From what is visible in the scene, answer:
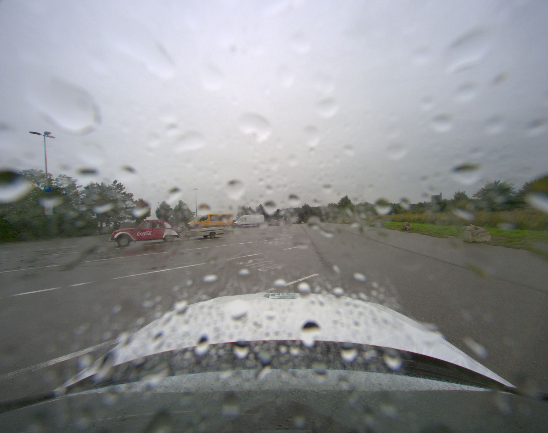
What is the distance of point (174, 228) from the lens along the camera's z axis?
537 inches

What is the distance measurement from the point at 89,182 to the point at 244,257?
181 feet

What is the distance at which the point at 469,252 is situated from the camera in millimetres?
6545

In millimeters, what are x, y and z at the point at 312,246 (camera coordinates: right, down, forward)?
(1676, 1472, 9903)

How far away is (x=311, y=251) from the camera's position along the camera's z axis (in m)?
8.29

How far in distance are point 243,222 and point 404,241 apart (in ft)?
112

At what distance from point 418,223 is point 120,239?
2081 centimetres

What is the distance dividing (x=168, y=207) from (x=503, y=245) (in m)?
42.7

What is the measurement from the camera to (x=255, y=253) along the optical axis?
8.44m

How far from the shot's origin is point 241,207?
159 ft

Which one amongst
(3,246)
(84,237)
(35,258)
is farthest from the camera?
(84,237)

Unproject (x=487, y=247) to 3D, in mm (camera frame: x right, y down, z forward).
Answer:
(7193, 1102, 7035)

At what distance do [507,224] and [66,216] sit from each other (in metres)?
35.4

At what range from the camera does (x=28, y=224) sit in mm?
18607

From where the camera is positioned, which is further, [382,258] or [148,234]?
[148,234]

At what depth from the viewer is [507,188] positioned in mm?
42436

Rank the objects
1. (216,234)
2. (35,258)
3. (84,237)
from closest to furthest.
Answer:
1. (35,258)
2. (216,234)
3. (84,237)

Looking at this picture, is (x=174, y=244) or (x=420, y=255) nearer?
(x=420, y=255)

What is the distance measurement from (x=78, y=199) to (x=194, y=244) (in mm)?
51714

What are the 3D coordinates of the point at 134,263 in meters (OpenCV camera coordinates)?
(-8.49, 2.80, 12.14)

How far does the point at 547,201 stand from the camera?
93.1 ft

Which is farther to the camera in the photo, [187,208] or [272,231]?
[187,208]

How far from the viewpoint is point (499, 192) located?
42336mm
